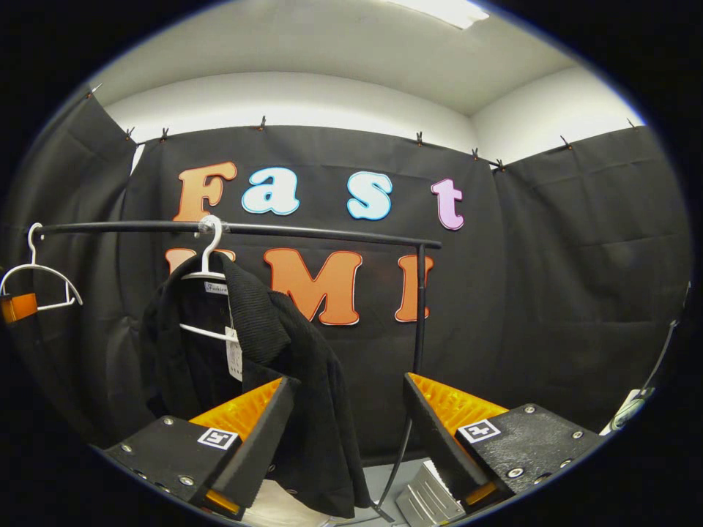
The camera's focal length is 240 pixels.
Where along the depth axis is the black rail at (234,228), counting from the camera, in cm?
31.8 cm
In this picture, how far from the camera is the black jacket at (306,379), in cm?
22.2 cm
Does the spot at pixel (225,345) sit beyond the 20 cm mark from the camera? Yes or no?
Yes
